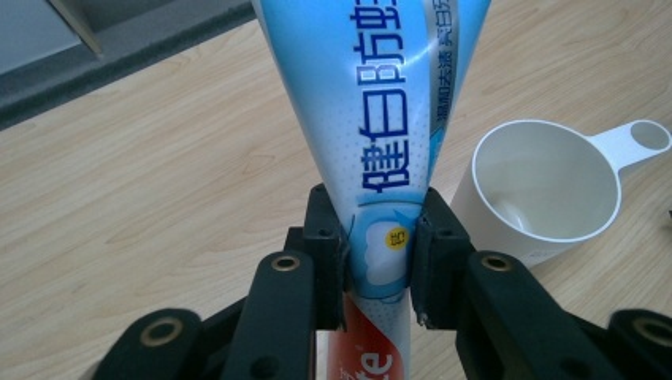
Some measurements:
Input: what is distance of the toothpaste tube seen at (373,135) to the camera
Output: 73 mm
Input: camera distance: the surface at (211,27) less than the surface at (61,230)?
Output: Nope
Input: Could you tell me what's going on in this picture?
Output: A black gripper is squeezing a blue, white and red toothpaste tube with Chinese lettering on it. Beside it, a white cup with a flat handle that has a hole in it rests on a light wood-grain surface. A grey-blue area shows in the upper left corner.
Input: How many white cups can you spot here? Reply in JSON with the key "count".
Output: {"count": 1}
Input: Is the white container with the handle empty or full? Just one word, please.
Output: Empty
